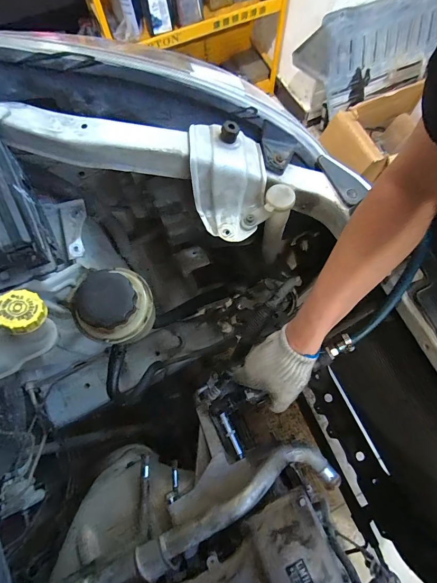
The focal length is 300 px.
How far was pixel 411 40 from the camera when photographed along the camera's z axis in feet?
4.469

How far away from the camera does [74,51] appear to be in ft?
1.225

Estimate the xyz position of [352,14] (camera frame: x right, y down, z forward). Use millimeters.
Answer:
(543, -1109, 1225)

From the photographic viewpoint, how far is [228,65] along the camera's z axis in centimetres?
173.3

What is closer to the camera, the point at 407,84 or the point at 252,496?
the point at 252,496

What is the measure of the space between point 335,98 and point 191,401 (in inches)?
57.86

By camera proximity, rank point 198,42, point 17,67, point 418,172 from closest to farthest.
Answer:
point 418,172, point 17,67, point 198,42

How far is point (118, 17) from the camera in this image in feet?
4.313

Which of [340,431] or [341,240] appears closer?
[341,240]

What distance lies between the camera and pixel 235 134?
407 mm

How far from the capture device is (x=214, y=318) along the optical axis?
2.380 feet

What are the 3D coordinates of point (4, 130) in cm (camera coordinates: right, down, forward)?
(-25.8, -19.4, 38.7)

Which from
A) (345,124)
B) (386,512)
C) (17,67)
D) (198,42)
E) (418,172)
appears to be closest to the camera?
(418,172)

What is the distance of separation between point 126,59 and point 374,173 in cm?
123.6

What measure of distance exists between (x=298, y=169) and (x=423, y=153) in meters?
0.173

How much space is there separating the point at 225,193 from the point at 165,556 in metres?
0.471

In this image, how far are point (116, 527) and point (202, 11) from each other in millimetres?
1805

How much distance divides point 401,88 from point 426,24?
0.771 feet

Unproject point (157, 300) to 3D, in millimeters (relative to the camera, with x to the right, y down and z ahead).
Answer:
(-125, 20, 643)

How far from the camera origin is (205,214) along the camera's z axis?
1.448ft

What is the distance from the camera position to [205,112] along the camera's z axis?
428mm

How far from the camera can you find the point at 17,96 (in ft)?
1.271

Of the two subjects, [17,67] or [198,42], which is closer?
[17,67]
